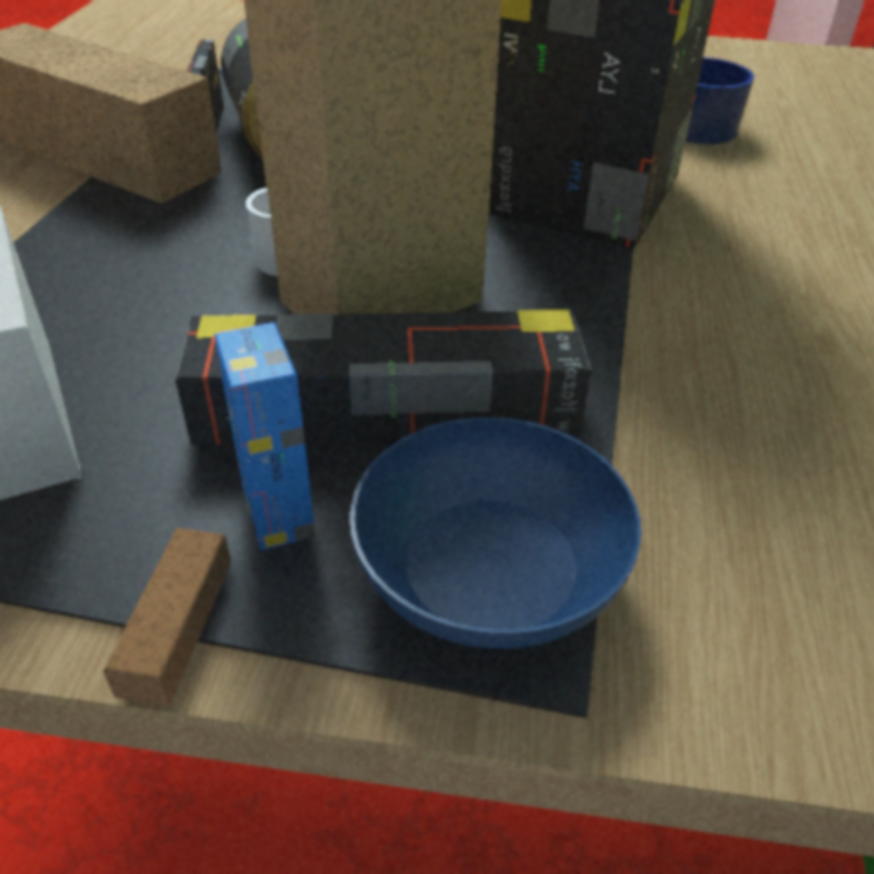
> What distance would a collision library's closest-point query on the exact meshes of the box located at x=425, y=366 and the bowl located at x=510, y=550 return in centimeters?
2 centimetres
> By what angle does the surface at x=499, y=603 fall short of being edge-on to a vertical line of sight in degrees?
90°
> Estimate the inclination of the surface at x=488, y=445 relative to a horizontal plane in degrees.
65°
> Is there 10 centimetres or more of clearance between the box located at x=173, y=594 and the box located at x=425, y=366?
no
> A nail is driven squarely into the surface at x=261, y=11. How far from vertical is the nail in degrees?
90°
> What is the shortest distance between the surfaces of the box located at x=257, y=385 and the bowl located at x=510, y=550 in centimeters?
2 centimetres
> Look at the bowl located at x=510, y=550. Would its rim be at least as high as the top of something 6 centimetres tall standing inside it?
no
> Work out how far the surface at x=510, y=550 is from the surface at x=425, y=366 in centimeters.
9 centimetres
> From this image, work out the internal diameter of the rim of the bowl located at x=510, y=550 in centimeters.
10 centimetres
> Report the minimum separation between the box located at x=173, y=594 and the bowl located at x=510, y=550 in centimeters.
5 centimetres
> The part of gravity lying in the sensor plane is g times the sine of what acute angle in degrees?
48°
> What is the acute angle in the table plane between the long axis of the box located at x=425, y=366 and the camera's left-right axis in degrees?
3°
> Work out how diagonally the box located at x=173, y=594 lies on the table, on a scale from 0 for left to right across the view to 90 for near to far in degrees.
81°
